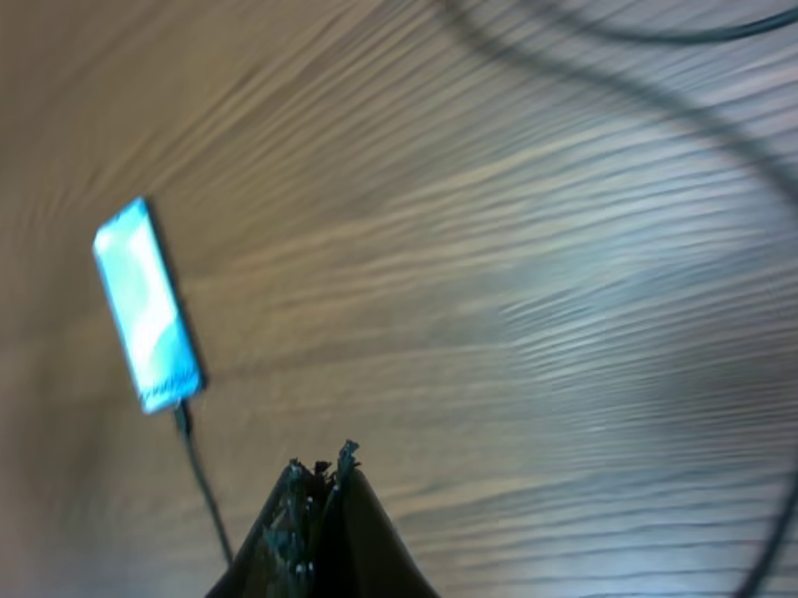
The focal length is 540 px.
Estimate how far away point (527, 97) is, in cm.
26.7
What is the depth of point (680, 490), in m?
0.243
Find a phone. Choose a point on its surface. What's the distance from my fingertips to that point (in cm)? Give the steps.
Where the fingertips would meet: pixel (333, 494), depth: about 9.5 cm
Phone: pixel (127, 248), depth: about 43.1 cm
Ahead = object depth - fingertip depth = 43.1 - 9.5 = 33.6 cm
Right of the fingertips: about -16.6 cm
Down from the fingertips: about -7.4 cm
Distance = sqrt(ahead^2 + right^2 + down^2) = sqrt(33.6^2 + (-16.6)^2 + (-7.4)^2) = 38.2 cm
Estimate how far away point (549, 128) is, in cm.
26.3
